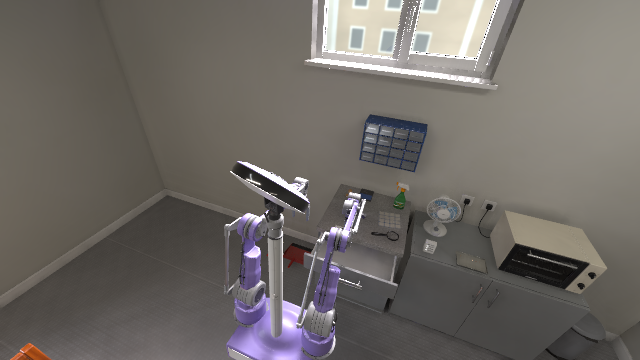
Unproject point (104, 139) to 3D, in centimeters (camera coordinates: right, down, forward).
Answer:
(-209.9, -39.5, 252.4)

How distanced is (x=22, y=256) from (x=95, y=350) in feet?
3.508

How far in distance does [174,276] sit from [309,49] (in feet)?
7.524

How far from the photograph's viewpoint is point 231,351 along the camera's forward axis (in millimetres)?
1154

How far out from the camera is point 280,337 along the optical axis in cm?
115.2

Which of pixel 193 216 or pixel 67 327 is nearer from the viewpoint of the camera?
pixel 67 327

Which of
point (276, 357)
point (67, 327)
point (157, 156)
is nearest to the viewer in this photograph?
point (276, 357)

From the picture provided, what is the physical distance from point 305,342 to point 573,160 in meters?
1.850

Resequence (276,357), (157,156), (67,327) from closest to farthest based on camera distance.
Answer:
(276,357) < (67,327) < (157,156)

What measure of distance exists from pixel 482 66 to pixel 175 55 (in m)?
2.340

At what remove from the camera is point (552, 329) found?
1.635 metres

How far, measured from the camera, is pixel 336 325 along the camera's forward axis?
83.26 inches

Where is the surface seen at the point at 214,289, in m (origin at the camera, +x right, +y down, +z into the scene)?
(-0.945, 0.981, 2.322)

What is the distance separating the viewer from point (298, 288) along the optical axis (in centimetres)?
237.1

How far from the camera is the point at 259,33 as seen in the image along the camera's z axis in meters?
1.860

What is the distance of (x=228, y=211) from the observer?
3.080 m

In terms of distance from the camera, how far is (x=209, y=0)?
6.127ft

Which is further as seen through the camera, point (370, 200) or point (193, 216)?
point (193, 216)

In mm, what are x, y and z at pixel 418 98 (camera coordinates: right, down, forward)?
(647, -535, 1702)

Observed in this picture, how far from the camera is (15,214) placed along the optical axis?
6.727 ft

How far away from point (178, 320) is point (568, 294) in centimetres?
271.6

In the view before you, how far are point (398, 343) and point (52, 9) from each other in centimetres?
368.7

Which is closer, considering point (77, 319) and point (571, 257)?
point (571, 257)
